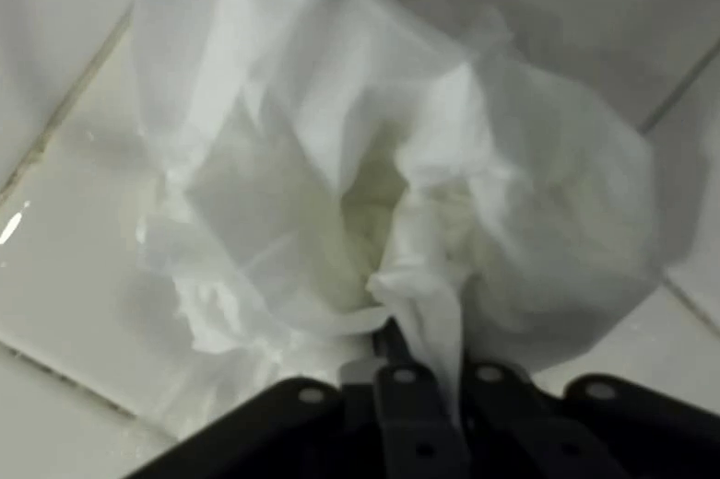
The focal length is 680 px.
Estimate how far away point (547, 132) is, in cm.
14.3
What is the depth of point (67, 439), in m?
0.169
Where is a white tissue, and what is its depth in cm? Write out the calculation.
Pixel: (407, 182)
Edges: (143, 128), (651, 191)
Size in pixels = sqrt((651 - 143)**2 + (191 - 128)**2) = 512 px
True size ~ 11.3 cm
Depth = focal length * true size / size in pixels = 680 * 11.3 / 512 = 15.0 cm
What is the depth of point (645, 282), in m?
0.151
